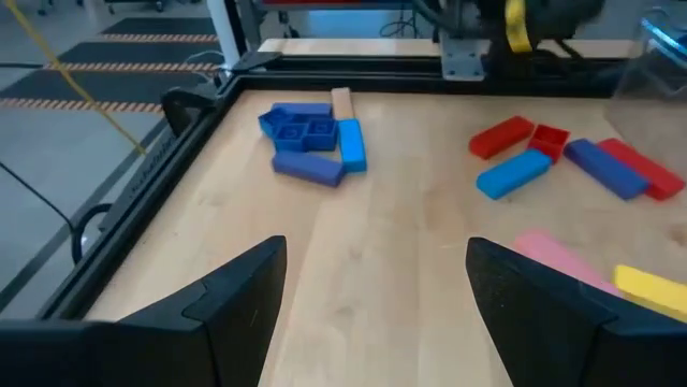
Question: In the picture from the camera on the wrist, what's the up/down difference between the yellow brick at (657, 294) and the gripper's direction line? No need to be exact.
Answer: 88 millimetres down.

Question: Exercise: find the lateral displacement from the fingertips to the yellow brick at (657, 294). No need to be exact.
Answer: 203 millimetres to the right.

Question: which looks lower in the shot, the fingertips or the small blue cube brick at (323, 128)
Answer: The fingertips.

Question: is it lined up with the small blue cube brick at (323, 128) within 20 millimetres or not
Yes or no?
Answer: No.

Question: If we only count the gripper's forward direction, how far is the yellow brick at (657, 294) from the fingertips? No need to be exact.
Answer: 104 millimetres.

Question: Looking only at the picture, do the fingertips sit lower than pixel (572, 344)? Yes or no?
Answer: No.

